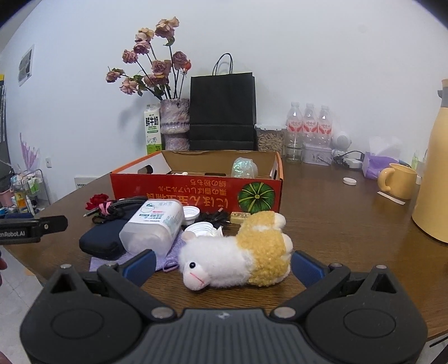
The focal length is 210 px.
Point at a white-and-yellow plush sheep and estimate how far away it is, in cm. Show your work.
Pixel: (238, 258)
Edges: (182, 273), (291, 240)
Size in pixels = √((291 - 182)² + (273 - 240)²) = 114 px
Physical size ≈ 11.2 cm
Distance = focal length × physical size / size in pixels = 210 × 11.2 / 114 = 20.6 cm
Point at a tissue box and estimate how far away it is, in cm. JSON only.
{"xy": [377, 165], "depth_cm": 52.9}
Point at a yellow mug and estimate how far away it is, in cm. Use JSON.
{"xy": [398, 181], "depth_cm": 40.4}
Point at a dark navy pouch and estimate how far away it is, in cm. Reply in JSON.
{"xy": [98, 241], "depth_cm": 23.3}
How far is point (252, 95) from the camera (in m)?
0.66
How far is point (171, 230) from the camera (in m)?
0.25
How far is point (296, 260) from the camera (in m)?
0.12
